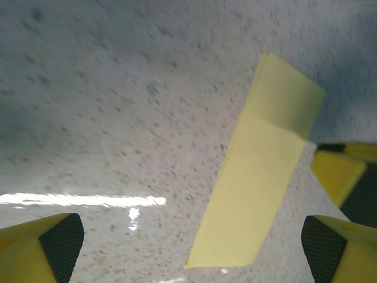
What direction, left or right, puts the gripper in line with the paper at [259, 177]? right
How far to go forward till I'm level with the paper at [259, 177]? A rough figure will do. 0.11 metres
